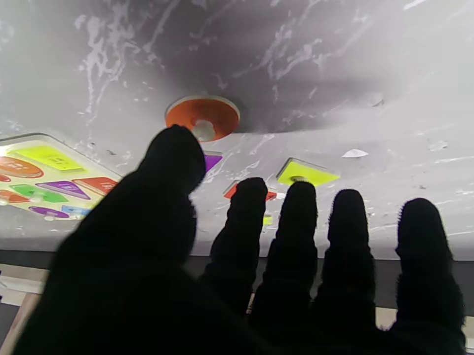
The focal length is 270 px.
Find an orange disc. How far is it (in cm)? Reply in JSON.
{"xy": [202, 116], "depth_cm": 16.4}
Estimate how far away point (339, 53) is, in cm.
12.1
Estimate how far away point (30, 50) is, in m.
0.130
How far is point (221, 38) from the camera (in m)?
0.119
